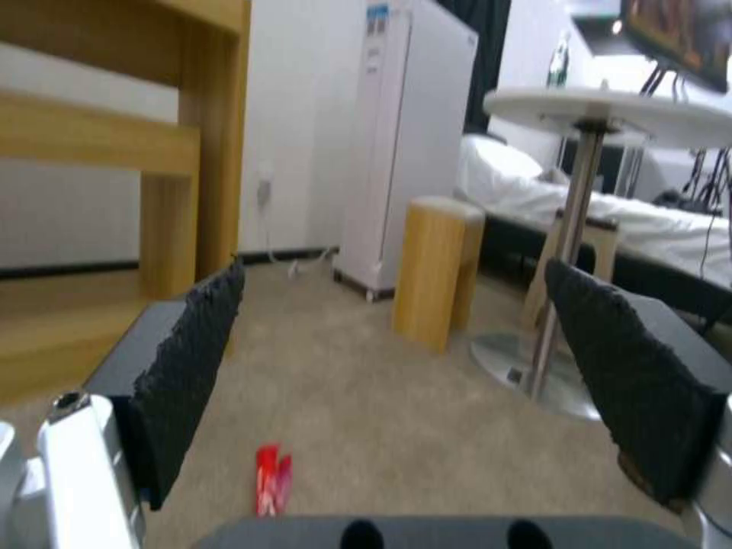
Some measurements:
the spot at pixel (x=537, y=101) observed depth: 106 centimeters.
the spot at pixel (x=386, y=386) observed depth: 114 centimeters.
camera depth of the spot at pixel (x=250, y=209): 183 centimeters.
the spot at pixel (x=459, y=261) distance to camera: 132 centimeters.
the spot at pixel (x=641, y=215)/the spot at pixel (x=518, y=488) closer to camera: The spot at pixel (x=518, y=488).
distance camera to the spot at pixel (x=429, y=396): 114 centimeters.
